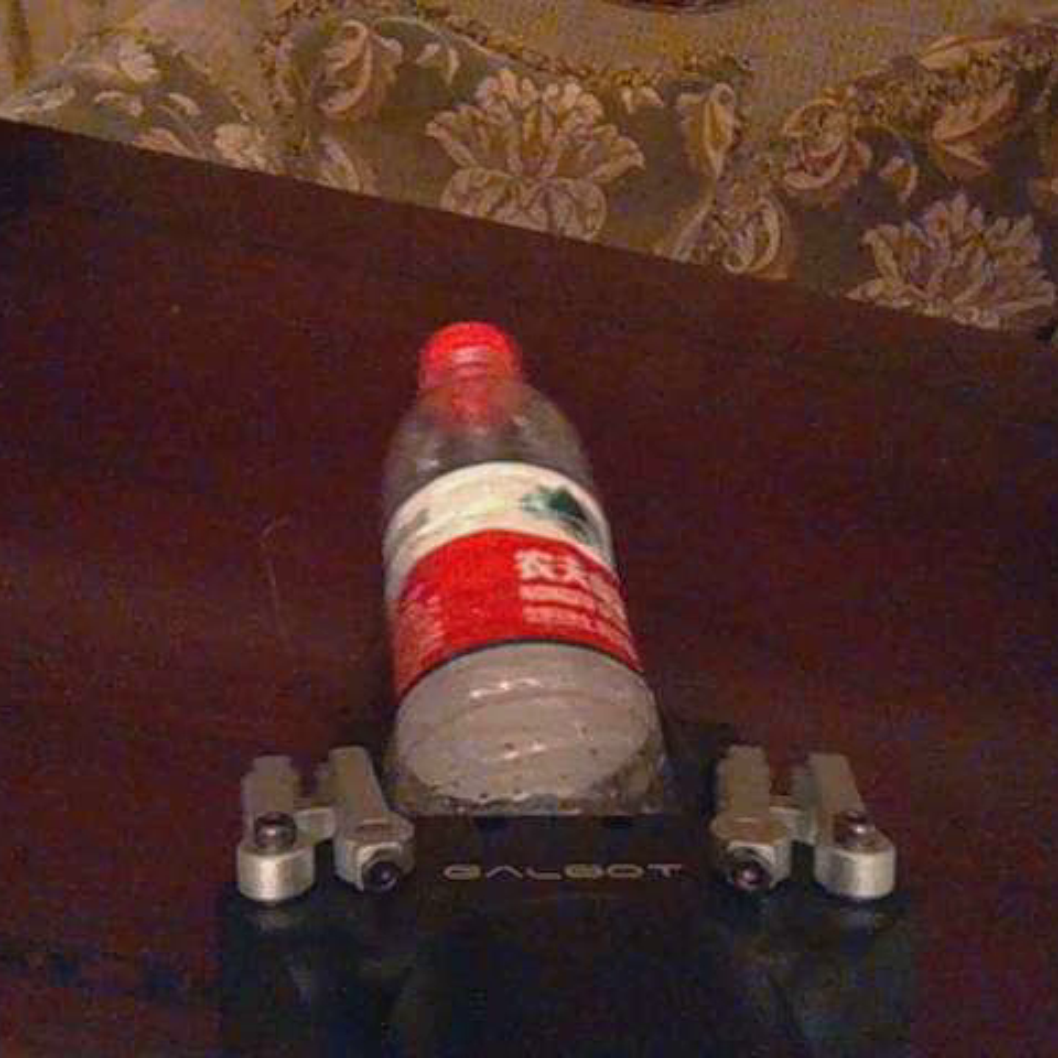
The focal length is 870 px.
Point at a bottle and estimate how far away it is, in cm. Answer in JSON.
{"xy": [527, 717], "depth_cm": 16.3}
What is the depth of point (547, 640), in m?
0.174
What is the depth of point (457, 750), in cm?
16.3
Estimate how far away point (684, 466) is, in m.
0.326
